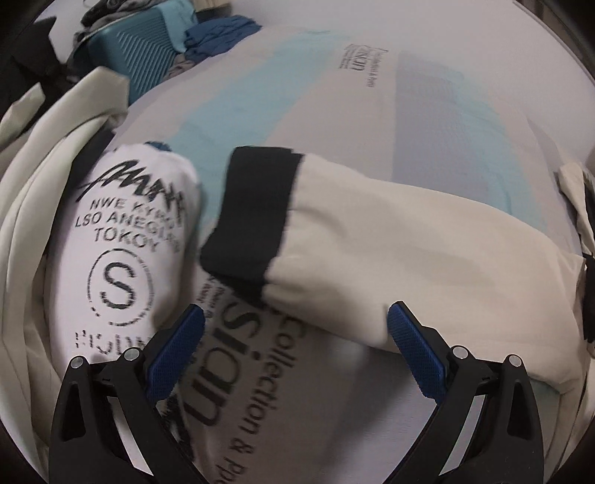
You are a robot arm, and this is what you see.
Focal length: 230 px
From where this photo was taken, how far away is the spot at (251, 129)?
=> 24.6 centimeters.
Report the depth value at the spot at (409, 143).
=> 23.2 centimeters.
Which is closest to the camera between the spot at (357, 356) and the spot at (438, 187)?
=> The spot at (357, 356).
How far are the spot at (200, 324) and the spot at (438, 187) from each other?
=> 24.3 centimeters.
